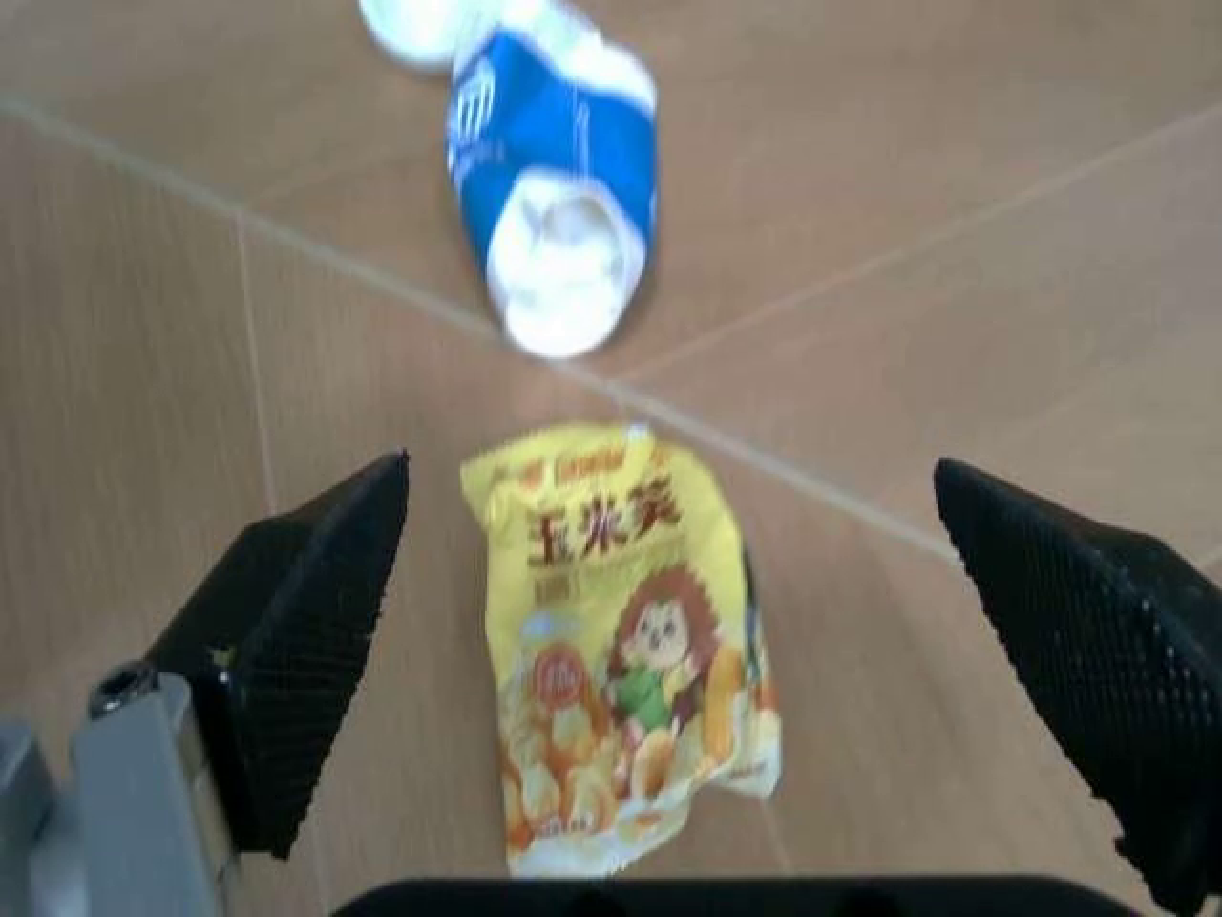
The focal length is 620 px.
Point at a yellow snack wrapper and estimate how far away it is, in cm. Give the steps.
Location: (596, 725)
Opposite edges: (491, 662), (761, 629)
Size in pixels = √((761 - 491)² + (662 - 629)²) = 272 px
Actual size ≈ 9.9 cm
Distance from the camera = focal length · actual size / size in pixels = 620 · 9.9 / 272 = 22.6 cm
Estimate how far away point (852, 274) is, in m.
0.298
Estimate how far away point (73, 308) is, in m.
0.304
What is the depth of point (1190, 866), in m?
0.073
